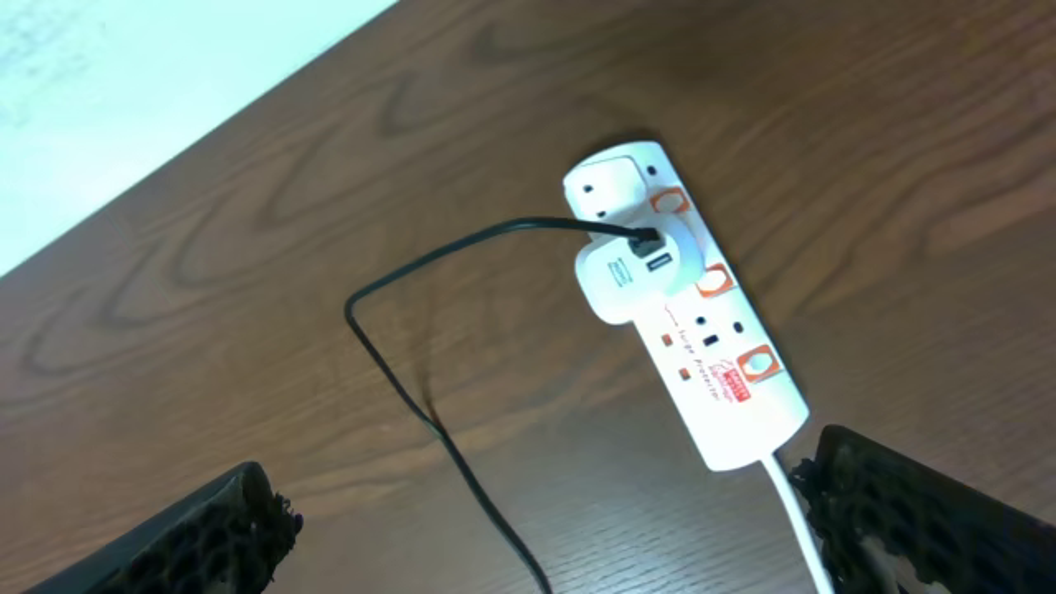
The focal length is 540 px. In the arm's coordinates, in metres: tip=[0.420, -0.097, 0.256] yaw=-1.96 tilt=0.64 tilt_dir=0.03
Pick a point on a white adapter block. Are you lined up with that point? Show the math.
White adapter block: pixel (710, 345)
Where the gripper would land if lowered vertically: (645, 405)
Offset right in the picture ≈ 0.041 m
Offset up in the picture ≈ 0.036 m
Picture right, in the arm's axes = (cos(yaw), sin(yaw)) = (cos(-1.96), sin(-1.96)) = (-0.379, -0.925)
Picture up, in the arm's axes = (-sin(yaw), cos(yaw)) = (0.925, -0.379)
Move = offset right × picture right + offset up × picture up = 0.041 × (-0.379, -0.925) + 0.036 × (0.925, -0.379) = (0.018, -0.052) m
Target = tip + move = (0.420, -0.097) + (0.018, -0.052) = (0.438, -0.149) m
Length of the move = √(0.018² + (-0.052)²) = 0.055 m
Lined up (within 0.02 m)? 0.055 ≥ 0.02, so no
